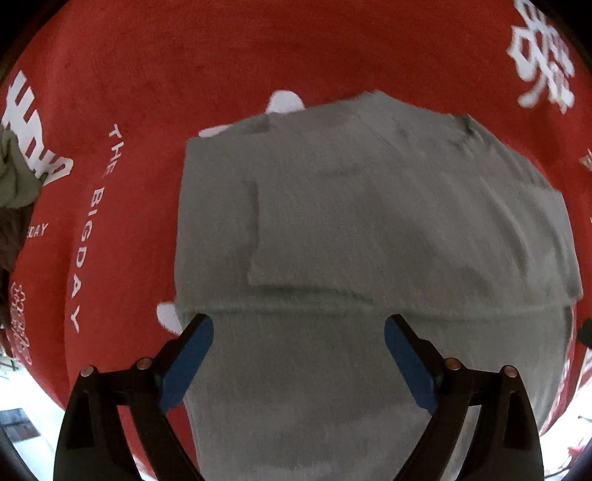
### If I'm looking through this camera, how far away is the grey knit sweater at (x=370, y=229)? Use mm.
About 157 mm.

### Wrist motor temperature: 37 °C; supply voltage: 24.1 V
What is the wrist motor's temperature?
The wrist motor's temperature is 37 °C.

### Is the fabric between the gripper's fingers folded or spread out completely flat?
Partly folded over

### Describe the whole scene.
A plain grey piece of fabric, possibly a garment, lies on a red cloth printed with white lettering and shapes. Two black gripper fingers with blue pads reach in from the bottom of the view. Part of another, darker cloth is visible at the left edge.

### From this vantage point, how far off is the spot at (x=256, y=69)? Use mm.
169 mm, roughly.

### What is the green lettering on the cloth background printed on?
The lettering is white, not green, and it is printed on red fabric.

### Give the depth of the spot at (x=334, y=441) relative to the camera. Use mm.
About 114 mm from the camera.

